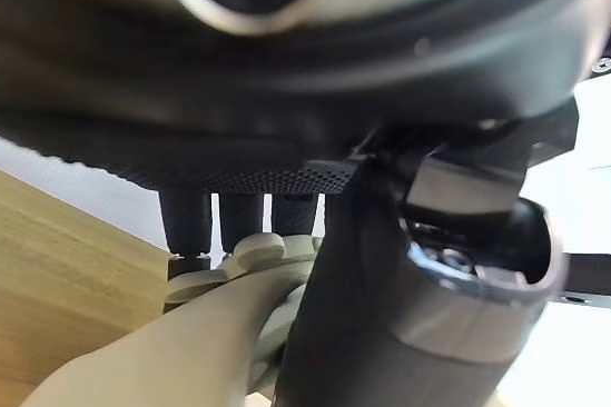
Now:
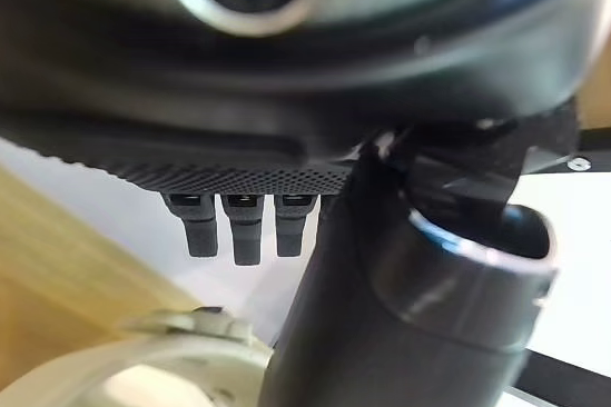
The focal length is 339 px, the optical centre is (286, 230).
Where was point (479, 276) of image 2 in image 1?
moved
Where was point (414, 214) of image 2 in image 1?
moved
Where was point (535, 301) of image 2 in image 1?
on the gripper
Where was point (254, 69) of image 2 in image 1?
on the gripper
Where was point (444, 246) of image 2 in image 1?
moved
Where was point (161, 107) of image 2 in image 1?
on the gripper
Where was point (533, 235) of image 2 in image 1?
on the gripper
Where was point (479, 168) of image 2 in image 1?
on the gripper
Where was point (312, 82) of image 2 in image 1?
on the gripper
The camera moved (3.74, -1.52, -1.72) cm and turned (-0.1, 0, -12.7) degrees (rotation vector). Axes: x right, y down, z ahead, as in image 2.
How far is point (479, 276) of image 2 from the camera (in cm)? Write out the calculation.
In image 1: it moved, so can't triangulate
Estimated depth ≈ 5.6 cm
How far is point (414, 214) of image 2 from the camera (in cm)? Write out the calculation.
In image 1: it moved, so can't triangulate
Estimated depth ≈ 5.9 cm
